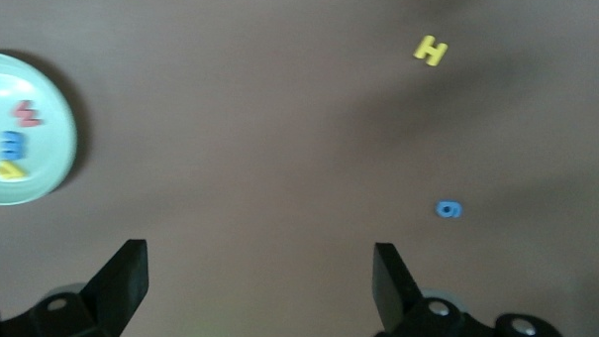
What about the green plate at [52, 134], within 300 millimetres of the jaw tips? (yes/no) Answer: no
